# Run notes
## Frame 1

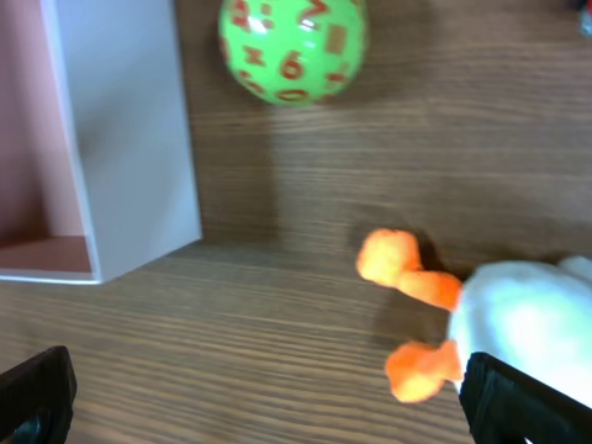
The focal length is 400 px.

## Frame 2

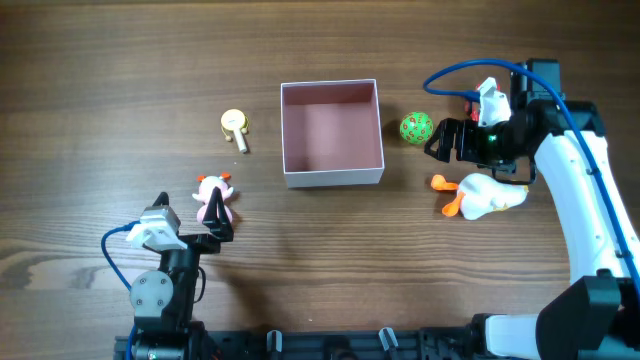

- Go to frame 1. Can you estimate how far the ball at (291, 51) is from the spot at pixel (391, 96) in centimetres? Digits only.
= 7.1
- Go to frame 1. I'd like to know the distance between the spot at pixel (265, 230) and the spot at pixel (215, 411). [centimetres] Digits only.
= 14.7
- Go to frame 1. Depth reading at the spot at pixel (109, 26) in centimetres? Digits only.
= 17.8
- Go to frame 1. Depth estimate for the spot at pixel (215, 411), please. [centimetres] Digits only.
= 29.1
